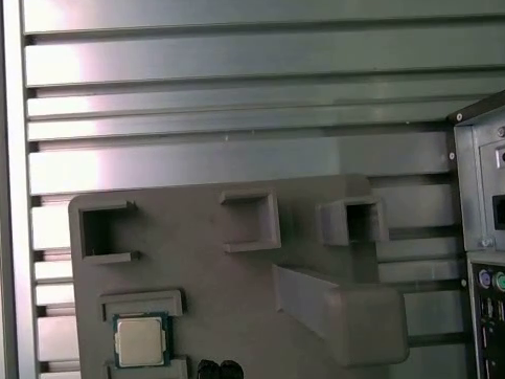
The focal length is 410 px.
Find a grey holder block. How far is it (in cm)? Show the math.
Pixel: (358, 318)
Edges: (331, 355), (346, 284)
Apparent size = √((346 − 331)² + (355 − 284)²) = 73 px
Real size ≈ 2.8 cm
Distance from the camera = focal length × real size ÷ apparent size = 410 × 2.8 ÷ 73 = 15.7 cm
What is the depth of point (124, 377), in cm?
28.1
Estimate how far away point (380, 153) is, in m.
0.308
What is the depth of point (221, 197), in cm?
29.7
